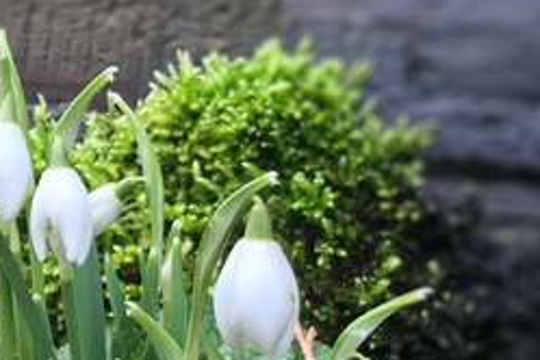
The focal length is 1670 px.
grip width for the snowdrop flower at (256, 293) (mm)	14
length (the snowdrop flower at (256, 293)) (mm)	24
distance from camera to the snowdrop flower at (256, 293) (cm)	27.2
